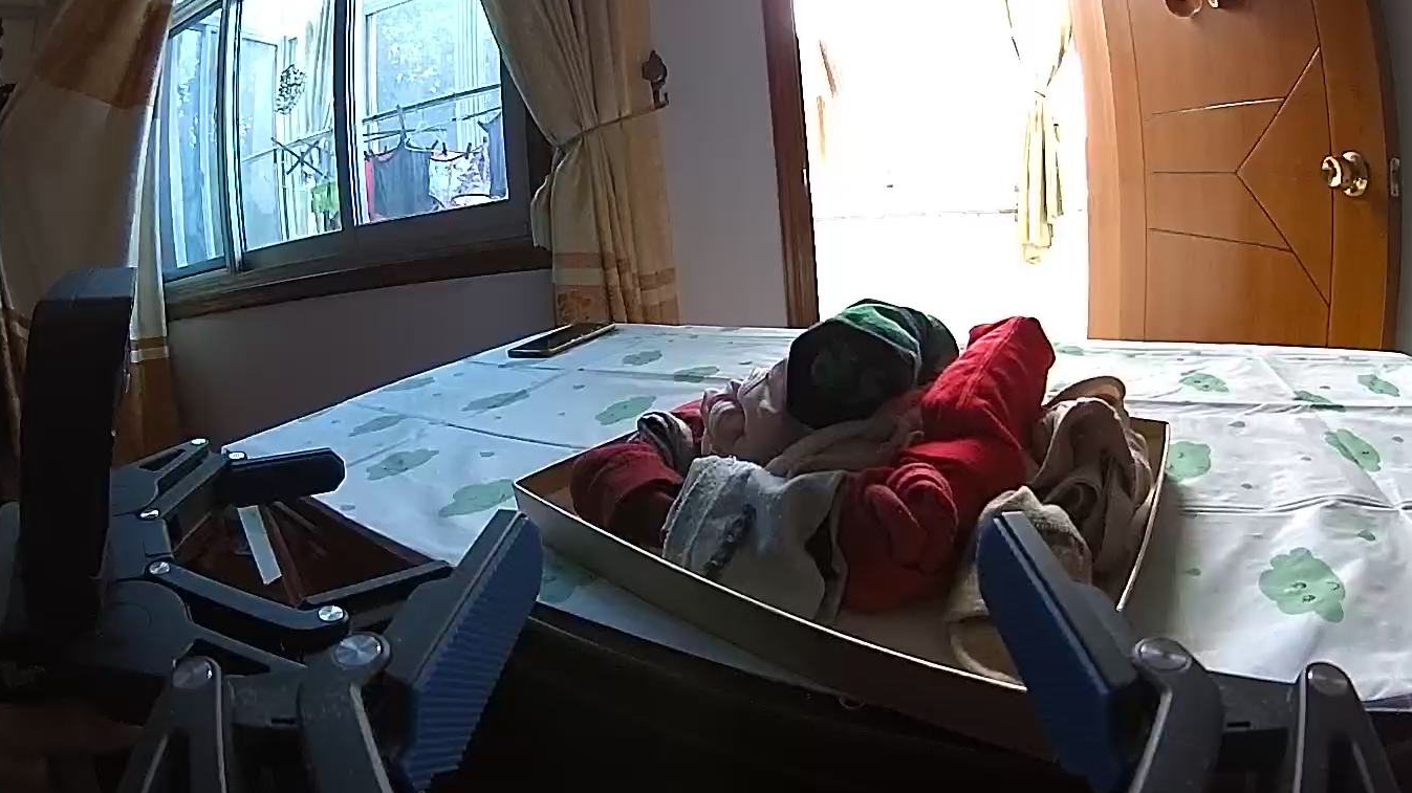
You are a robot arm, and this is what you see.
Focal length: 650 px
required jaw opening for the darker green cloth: 5.2 centimetres.
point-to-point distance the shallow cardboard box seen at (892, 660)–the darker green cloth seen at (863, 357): 16.5 centimetres.
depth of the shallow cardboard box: 19.3 centimetres.
